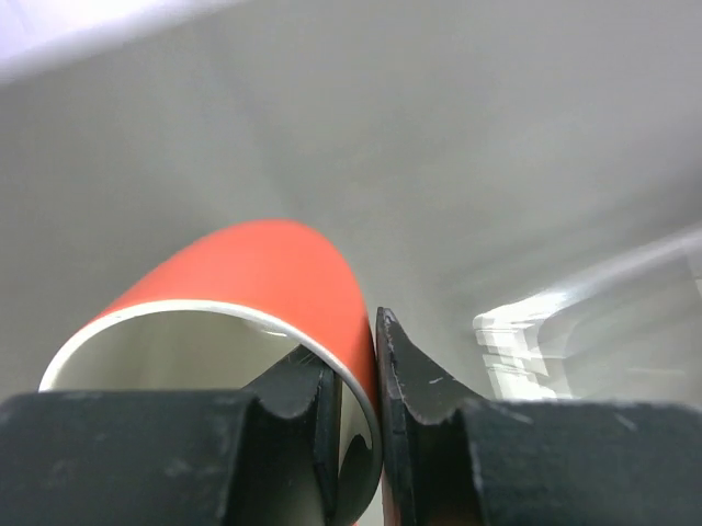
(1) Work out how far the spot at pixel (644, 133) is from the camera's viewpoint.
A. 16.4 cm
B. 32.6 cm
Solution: B
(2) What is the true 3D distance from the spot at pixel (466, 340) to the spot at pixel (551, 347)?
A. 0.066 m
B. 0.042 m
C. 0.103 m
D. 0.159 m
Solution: A
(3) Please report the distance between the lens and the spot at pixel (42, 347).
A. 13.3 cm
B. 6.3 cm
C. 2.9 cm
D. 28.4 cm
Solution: D
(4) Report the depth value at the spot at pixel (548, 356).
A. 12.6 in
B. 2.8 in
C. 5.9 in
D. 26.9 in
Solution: A
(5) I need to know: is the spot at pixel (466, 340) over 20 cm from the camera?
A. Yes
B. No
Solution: A
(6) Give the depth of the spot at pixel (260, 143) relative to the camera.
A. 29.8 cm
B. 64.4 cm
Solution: A
